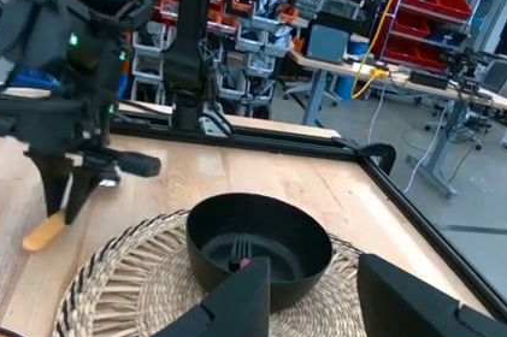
What's the straight-line gap from fingertip to the black bowl at pixel (257, 246)?
A: 25.4 centimeters B: 87.1 centimeters C: 57.8 centimeters D: 38.3 centimeters
D: 38.3 centimeters
I need the approach-axis distance from the fingertips to the utensil at pixel (46, 235).
A: 28.3 centimeters B: 14.6 centimeters C: 54.9 centimeters
A: 28.3 centimeters
to reach the utensil at pixel (46, 235) do the jaws go right?
A: No B: Yes
A: No
